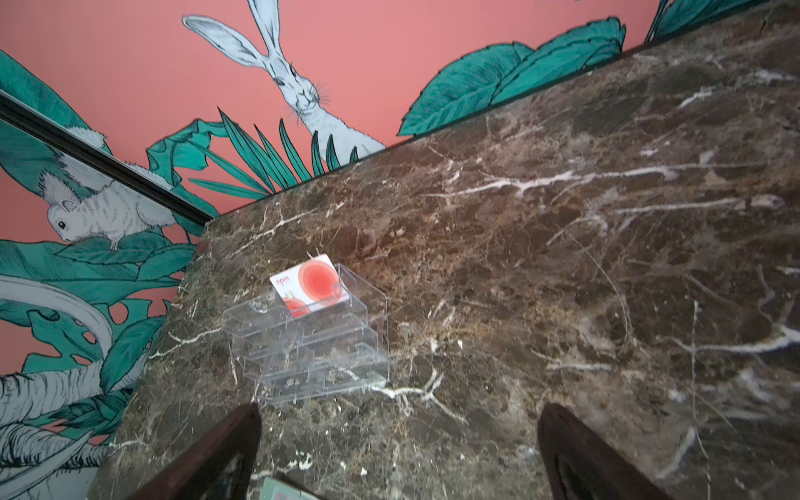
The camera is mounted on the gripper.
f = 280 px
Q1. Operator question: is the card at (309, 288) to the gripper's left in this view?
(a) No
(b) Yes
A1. b

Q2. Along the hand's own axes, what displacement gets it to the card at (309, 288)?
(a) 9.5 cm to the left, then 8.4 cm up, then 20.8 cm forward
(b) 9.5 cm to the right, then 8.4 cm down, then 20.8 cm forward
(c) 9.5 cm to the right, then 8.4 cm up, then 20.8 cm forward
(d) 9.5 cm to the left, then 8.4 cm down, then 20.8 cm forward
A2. d

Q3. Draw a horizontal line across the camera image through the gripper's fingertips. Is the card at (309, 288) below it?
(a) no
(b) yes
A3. a

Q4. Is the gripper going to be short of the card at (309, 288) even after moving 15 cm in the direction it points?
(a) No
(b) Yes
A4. b

